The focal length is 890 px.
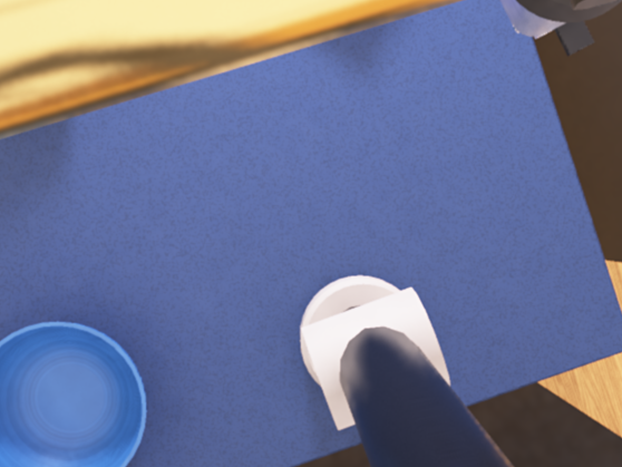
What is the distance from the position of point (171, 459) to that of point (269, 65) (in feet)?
1.09

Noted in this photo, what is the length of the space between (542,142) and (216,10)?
0.54 meters

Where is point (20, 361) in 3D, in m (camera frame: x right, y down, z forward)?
(-0.229, 0.101, 0.709)

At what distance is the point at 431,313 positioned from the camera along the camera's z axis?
73.6 centimetres

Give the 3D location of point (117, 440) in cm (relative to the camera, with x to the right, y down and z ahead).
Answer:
(-15.3, 16.4, 71.0)

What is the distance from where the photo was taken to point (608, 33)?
1008 mm

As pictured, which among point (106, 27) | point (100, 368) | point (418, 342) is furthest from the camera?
point (100, 368)

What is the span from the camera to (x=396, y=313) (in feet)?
1.94

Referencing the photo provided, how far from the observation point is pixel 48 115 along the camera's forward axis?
24.2 centimetres

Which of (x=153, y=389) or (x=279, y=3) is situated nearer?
(x=279, y=3)

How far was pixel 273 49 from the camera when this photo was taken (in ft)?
0.87

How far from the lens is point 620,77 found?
1015 millimetres

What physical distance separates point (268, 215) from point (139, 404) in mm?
180

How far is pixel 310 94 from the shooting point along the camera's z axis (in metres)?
0.73

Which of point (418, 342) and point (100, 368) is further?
point (100, 368)

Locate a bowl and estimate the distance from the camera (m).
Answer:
(56, 409), 0.722 m

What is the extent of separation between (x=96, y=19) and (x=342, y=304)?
0.49m

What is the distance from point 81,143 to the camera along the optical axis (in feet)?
2.37
